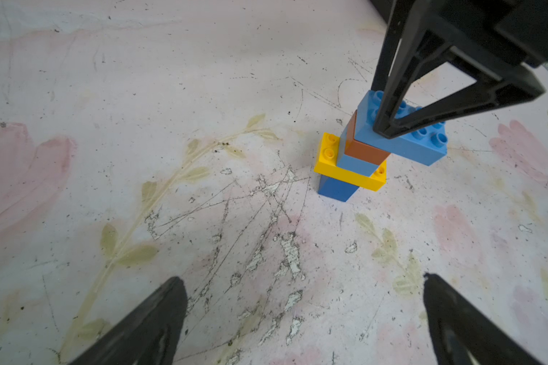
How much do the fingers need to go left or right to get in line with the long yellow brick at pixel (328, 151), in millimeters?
right 21 millimeters
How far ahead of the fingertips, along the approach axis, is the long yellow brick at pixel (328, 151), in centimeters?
13.2 centimeters
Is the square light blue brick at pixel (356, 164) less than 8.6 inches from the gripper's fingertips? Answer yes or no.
yes
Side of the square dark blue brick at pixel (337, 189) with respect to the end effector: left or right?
right
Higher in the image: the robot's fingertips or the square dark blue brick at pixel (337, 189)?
the square dark blue brick at pixel (337, 189)
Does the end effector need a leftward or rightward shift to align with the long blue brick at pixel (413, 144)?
right
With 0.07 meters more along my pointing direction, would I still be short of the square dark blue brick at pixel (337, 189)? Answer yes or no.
yes
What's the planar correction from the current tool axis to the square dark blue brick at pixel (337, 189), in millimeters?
right 33 millimeters / down 54 millimeters
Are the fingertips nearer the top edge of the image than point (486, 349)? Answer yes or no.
yes
